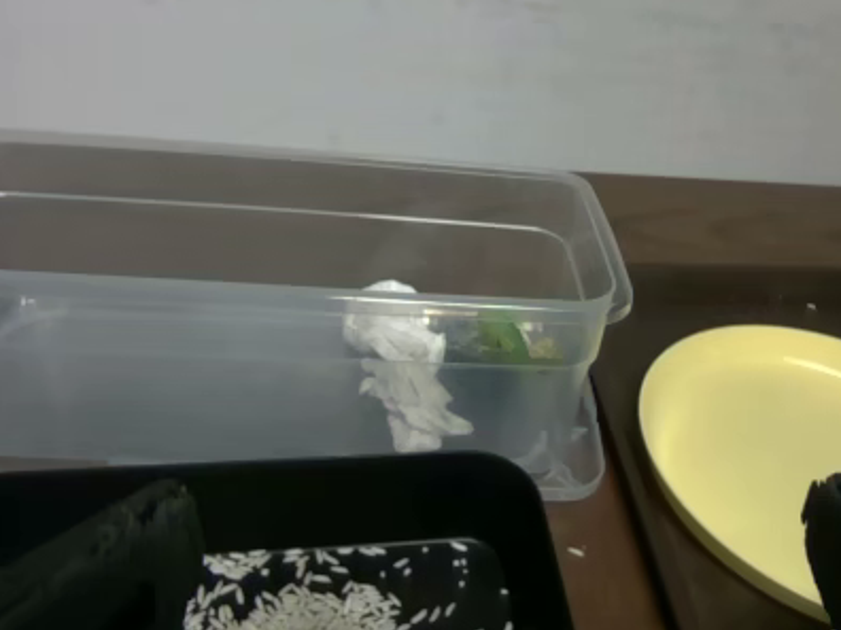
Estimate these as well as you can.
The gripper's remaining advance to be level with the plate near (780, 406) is 22.6 cm.
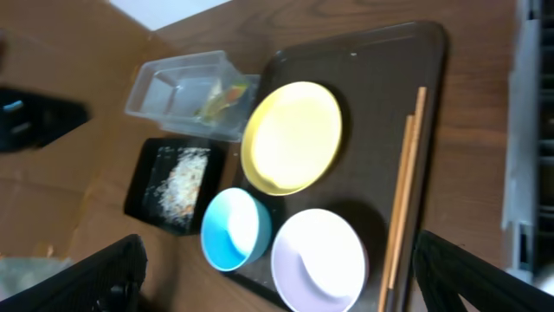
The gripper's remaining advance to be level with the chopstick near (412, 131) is 24.6 cm.
